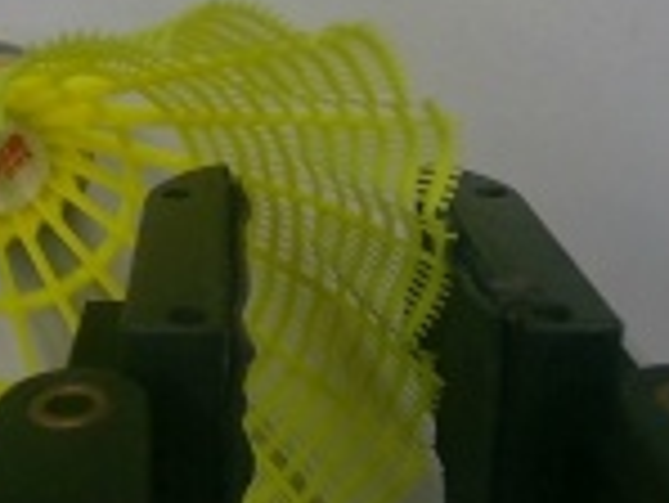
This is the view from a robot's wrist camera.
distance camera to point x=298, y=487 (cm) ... 9.9
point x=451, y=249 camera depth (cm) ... 9.1
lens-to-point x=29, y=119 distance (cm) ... 12.3
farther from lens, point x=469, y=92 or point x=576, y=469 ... point x=469, y=92
